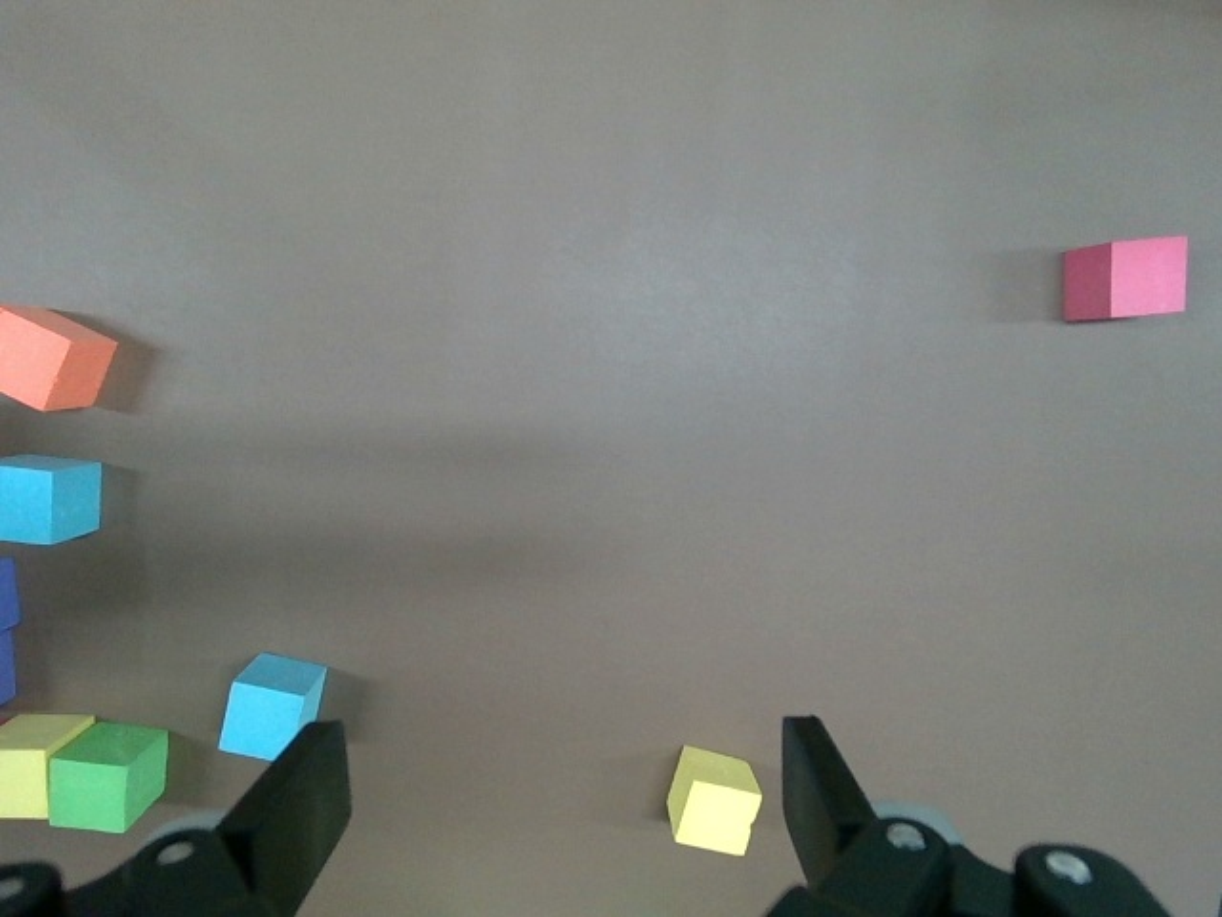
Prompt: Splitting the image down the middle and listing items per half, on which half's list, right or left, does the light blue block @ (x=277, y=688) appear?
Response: Left.

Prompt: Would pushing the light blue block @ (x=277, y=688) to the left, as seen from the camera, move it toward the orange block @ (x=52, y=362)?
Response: Yes.

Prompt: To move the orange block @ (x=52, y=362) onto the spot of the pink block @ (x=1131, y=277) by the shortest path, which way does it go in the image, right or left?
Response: Right.

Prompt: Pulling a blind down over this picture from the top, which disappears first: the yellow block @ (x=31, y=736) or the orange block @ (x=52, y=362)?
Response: The orange block.

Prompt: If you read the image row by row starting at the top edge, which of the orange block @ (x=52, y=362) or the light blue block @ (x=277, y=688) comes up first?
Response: The orange block.

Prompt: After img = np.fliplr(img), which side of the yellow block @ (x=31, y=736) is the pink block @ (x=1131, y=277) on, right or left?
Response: Left.

